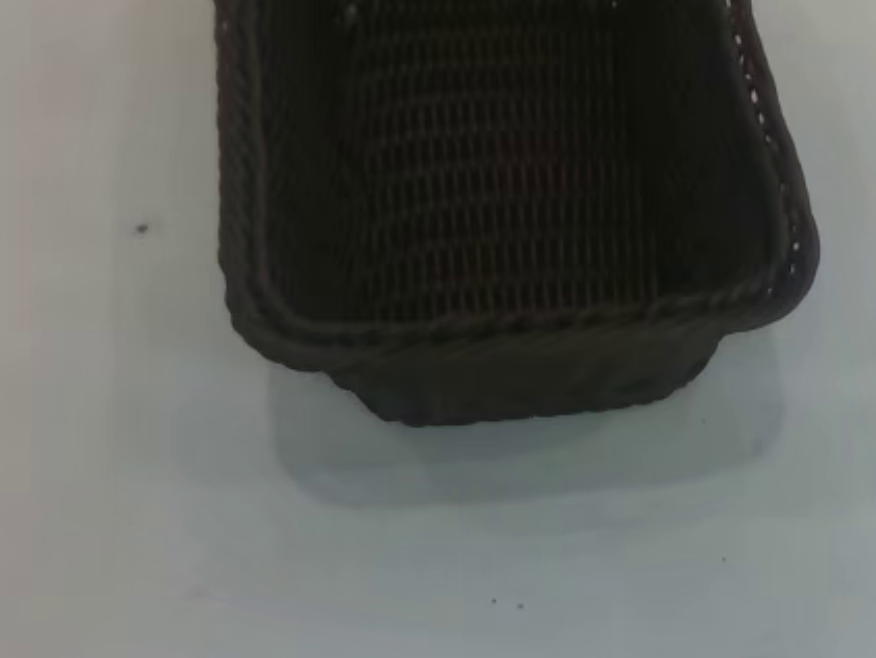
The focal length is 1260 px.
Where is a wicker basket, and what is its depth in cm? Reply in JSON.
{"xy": [513, 189], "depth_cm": 55.0}
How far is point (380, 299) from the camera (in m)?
0.517
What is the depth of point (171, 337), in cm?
50.9
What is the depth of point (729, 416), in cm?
50.4
